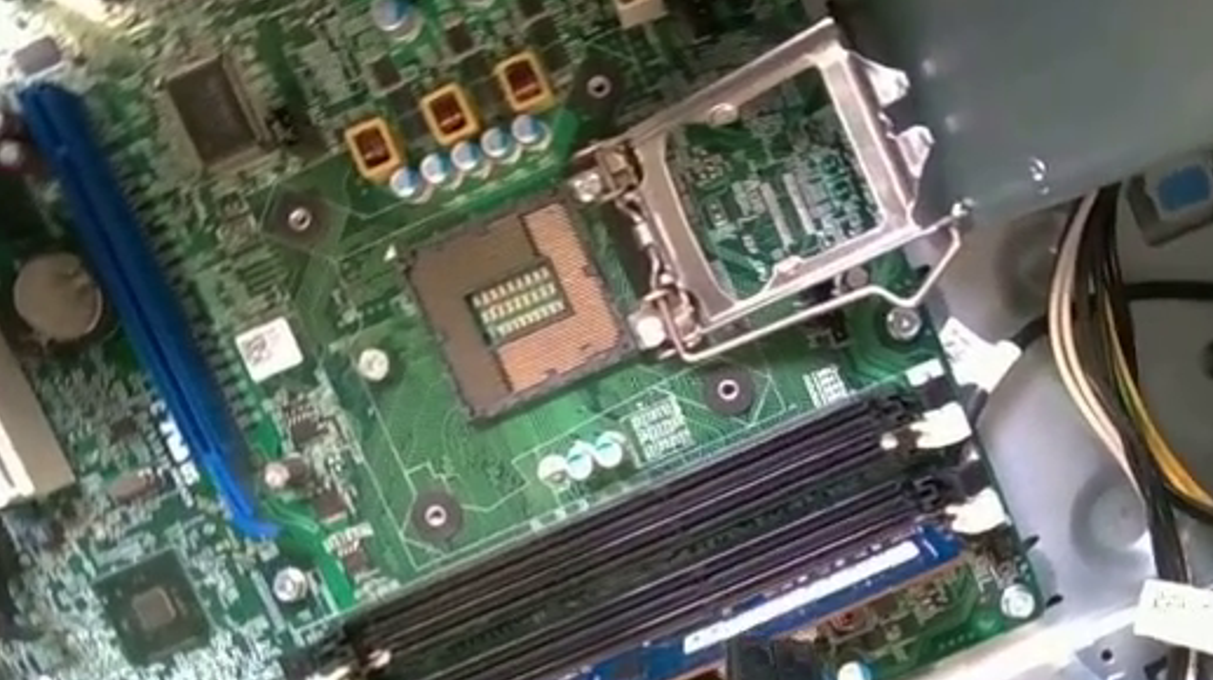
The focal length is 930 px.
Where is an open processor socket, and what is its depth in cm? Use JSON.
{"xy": [519, 301], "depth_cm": 21.2}
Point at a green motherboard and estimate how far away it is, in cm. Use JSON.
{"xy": [308, 195], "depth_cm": 21.0}
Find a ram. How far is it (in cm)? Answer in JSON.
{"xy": [613, 678], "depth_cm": 19.8}
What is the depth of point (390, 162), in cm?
20.2
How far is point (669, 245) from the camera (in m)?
0.205
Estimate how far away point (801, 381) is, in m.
0.215
